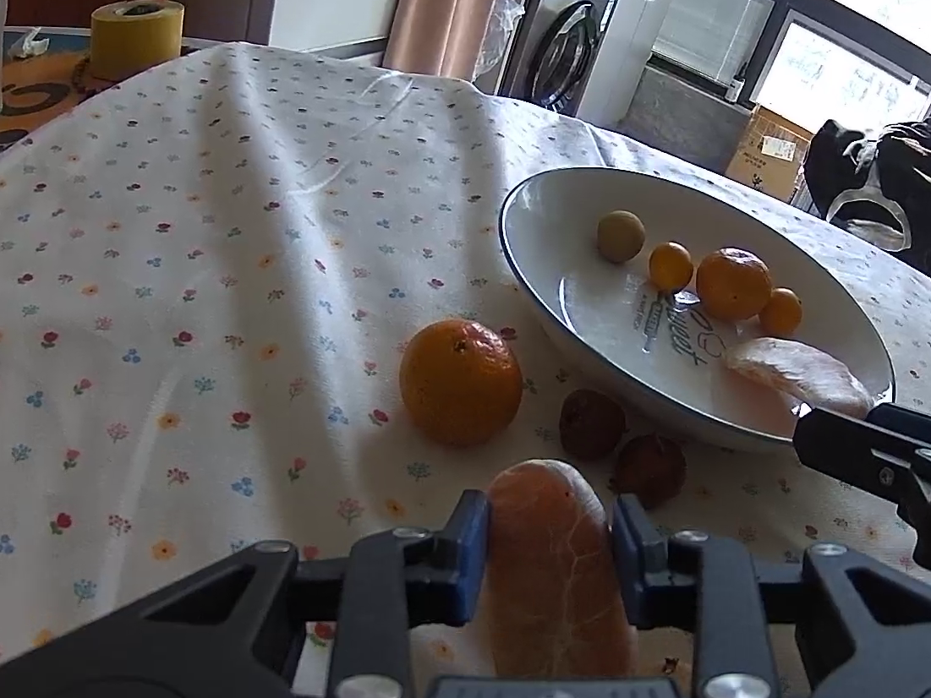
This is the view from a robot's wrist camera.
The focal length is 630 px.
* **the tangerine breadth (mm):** 41
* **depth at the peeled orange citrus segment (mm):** 122
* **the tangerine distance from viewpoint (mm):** 202
